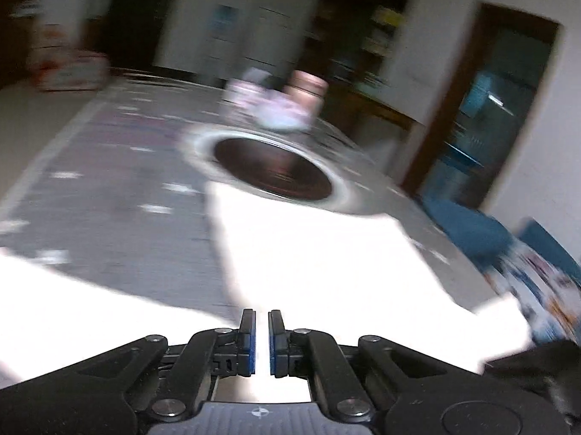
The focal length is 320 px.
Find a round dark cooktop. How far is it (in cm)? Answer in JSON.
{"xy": [272, 168], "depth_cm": 52.0}
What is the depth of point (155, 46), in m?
3.78
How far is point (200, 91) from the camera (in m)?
0.84
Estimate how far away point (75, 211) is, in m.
0.27
